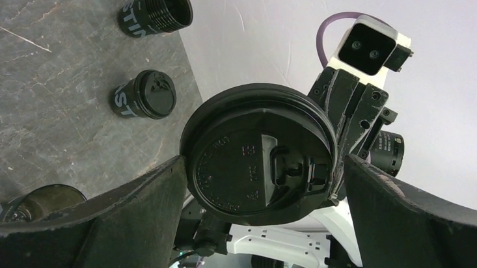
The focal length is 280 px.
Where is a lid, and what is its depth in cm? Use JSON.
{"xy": [157, 88], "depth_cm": 49.9}
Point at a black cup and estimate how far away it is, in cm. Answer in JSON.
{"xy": [157, 13], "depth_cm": 52.0}
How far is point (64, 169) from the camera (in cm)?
43.3
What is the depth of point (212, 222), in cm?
55.2
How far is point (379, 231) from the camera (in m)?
0.10
